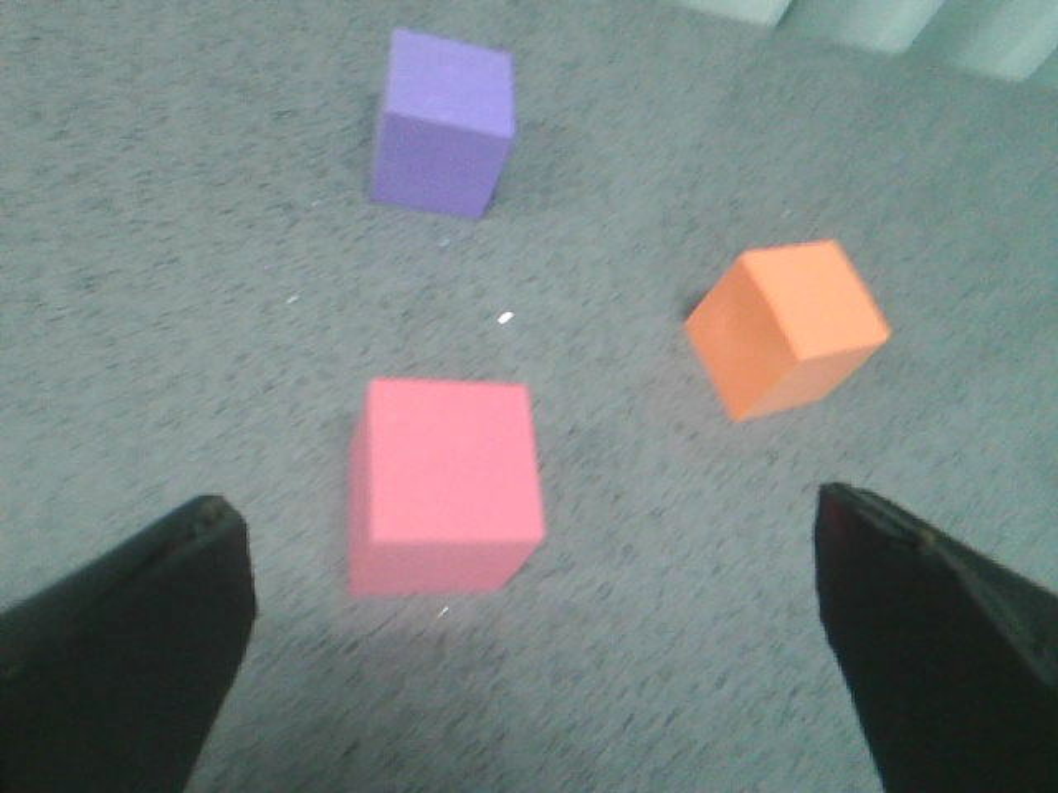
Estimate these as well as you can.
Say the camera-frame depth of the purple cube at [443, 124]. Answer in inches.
The depth is 14.8 inches.

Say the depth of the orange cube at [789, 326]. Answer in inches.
The depth is 14.5 inches.

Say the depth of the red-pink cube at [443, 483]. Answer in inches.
The depth is 10.9 inches.

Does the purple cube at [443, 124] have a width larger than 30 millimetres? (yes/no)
Yes.

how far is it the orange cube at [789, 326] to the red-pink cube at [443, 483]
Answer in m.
~0.183 metres

